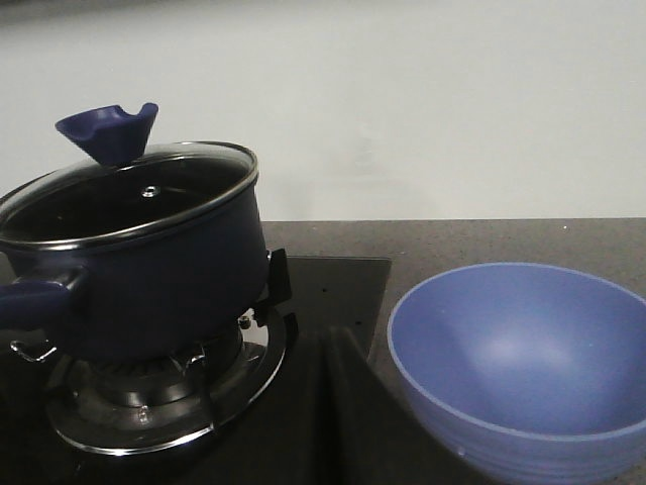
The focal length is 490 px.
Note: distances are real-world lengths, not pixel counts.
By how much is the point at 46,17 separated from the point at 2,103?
12.9 centimetres

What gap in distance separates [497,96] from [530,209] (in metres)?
0.136

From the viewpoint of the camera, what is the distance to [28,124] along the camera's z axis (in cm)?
62.0

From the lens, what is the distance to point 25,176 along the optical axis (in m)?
0.653

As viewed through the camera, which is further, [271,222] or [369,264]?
[271,222]

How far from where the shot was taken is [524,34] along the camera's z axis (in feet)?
1.608

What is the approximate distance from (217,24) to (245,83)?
66mm

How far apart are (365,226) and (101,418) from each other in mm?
340

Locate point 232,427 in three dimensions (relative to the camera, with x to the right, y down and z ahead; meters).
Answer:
(-0.060, 0.124, 0.315)

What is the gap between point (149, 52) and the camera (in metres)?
0.560

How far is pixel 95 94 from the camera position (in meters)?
0.590

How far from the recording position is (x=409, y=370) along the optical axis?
1.005 ft

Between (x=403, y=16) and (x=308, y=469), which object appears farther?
(x=403, y=16)

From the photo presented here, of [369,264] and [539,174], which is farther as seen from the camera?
[539,174]

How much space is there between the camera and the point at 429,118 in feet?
1.773

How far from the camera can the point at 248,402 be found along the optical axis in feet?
1.081

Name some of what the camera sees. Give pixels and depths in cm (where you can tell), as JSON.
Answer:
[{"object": "lighter blue bowl", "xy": [519, 354], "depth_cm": 33.4}, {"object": "glass lid", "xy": [121, 191]}, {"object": "blue knob", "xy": [109, 128], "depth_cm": 30.1}]

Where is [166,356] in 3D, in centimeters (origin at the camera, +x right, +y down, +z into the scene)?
(-9.8, 7.5, 30.2)
